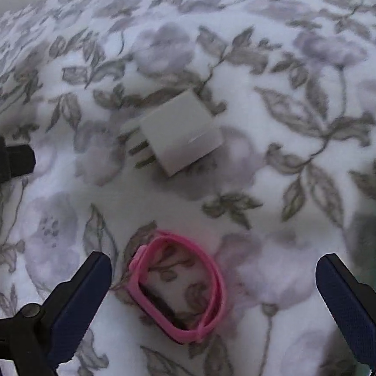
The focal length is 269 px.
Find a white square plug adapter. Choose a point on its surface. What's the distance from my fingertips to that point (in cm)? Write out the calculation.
Where the fingertips would meet: pixel (213, 252), depth ≈ 12.9 cm
White square plug adapter: pixel (183, 137), depth ≈ 15.8 cm
Forward = object depth - fingertip depth = 15.8 - 12.9 = 2.9 cm
Right of the fingertips ≈ -1.8 cm
Down from the fingertips ≈ -6.1 cm
Total distance = √(forward² + right² + down²) = √(2.9² + (-1.8)² + (-6.1)²) = 7.0 cm
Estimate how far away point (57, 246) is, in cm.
16.6
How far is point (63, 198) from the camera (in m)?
0.18
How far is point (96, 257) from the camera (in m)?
0.10
